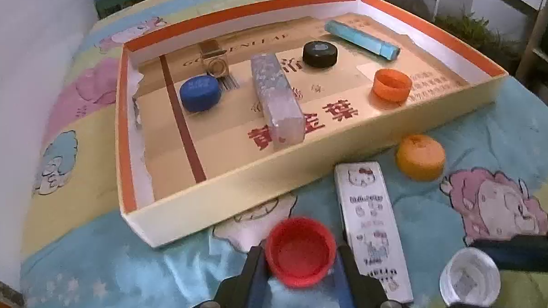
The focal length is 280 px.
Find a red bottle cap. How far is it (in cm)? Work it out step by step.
Location: (301, 250)
Endpoints: (294, 217), (308, 287)
Size in the image = √((308 − 294)² + (287 − 217)²) = 71 px
True size ≈ 3.1 cm
Depth = focal length × true size / size in the image = 280 × 3.1 / 71 = 12.2 cm
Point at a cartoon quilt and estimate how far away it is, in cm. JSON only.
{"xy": [123, 274], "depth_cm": 11.5}
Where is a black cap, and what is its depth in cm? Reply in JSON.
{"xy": [320, 55], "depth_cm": 21.3}
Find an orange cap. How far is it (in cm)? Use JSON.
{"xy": [393, 86], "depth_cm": 20.4}
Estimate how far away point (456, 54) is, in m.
0.232
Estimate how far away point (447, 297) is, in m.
0.106
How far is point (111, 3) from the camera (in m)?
0.625
